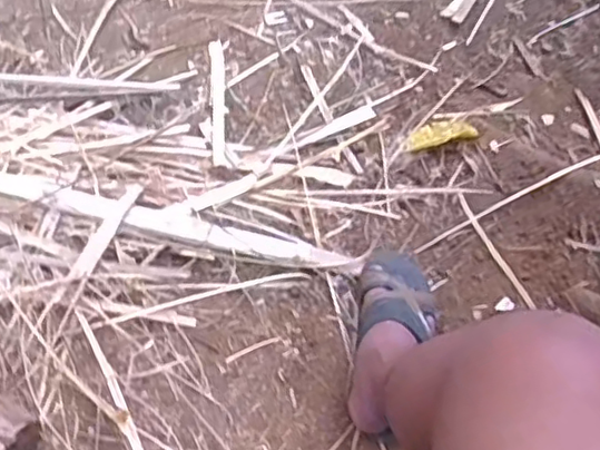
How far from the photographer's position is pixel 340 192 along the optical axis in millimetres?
1139

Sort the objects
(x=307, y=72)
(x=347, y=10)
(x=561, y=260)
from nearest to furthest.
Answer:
(x=561, y=260) < (x=307, y=72) < (x=347, y=10)

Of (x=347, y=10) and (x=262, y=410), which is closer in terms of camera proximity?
(x=262, y=410)

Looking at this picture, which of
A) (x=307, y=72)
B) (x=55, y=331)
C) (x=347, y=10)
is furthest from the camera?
(x=347, y=10)

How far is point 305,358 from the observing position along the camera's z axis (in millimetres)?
959

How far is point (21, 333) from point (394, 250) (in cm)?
55.5

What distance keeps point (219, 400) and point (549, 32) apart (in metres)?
1.012

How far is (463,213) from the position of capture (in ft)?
3.727

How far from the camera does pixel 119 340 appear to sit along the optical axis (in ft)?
2.997

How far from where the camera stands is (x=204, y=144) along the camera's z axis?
3.637 feet

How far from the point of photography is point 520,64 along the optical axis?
4.562ft

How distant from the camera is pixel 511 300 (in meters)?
1.044

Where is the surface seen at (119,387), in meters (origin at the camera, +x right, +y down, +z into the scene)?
(-0.237, 0.211, 0.886)

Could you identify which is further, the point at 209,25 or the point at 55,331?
the point at 209,25

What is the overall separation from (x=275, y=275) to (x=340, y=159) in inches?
10.44

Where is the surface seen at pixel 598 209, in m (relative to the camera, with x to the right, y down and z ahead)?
(0.460, -0.023, 1.147)

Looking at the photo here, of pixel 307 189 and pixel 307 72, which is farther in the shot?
pixel 307 72

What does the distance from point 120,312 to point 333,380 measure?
0.990 feet

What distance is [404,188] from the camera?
115.4 cm

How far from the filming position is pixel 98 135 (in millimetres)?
1082

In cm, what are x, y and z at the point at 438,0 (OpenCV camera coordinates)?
(27.0, -45.1, 144.1)

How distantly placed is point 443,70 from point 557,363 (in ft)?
3.176

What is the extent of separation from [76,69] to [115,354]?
528 millimetres
